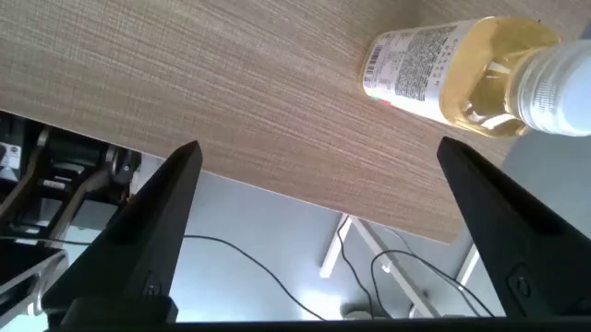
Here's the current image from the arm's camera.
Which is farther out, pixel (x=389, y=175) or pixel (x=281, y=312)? Pixel (x=281, y=312)
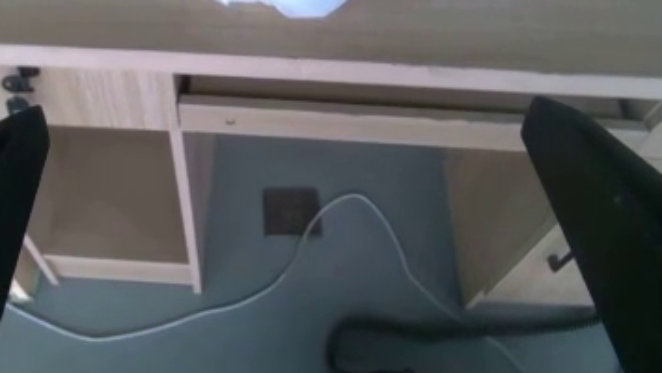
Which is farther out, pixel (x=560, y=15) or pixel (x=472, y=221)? Pixel (x=472, y=221)
